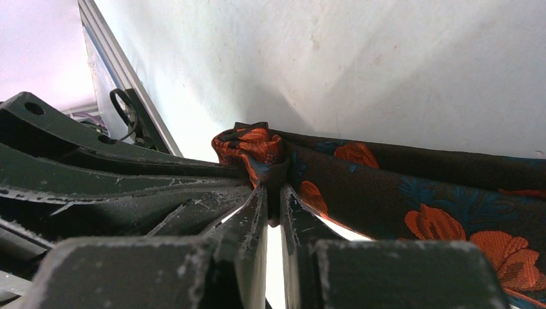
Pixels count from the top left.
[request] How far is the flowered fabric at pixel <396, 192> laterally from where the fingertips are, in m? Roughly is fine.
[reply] 0.04 right
